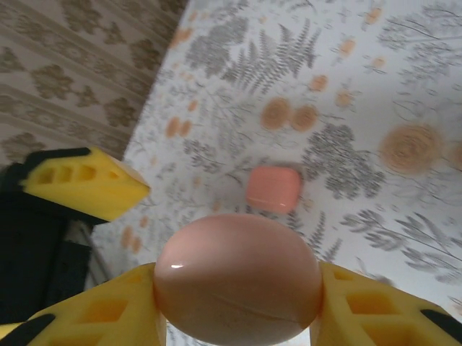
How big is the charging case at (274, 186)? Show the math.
Actual size ≈ 4.4 cm
Edge pixels: (270, 211), (278, 166)
Apparent size = √((278 - 270)² + (211 - 166)²) = 46 px
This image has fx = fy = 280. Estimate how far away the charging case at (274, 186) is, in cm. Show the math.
Depth = focal length × actual size / apparent size = 280 × 4.4 / 46 = 26.8 cm
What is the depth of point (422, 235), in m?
0.19
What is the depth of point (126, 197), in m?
0.15
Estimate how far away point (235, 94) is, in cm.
38.3
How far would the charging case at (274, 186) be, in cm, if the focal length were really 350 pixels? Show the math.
Depth = focal length × actual size / apparent size = 350 × 4.4 / 46 = 33.5 cm
